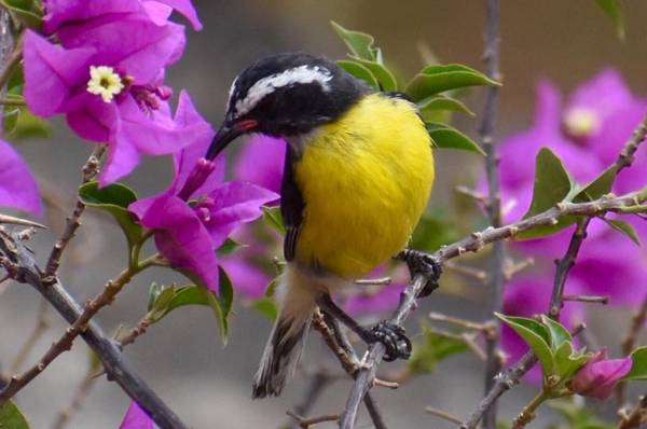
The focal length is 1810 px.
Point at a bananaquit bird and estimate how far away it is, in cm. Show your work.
Pixel: (330, 189)
Edge pixels: (281, 389), (324, 59)
Apparent size = √((324 - 281)² + (389 - 59)²) = 333 px
True size ≈ 8.8 cm
Distance = focal length × true size / apparent size = 1810 × 8.8 / 333 = 47.8 cm
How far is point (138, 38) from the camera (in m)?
0.35
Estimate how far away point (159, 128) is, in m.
0.35
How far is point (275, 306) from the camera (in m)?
0.48
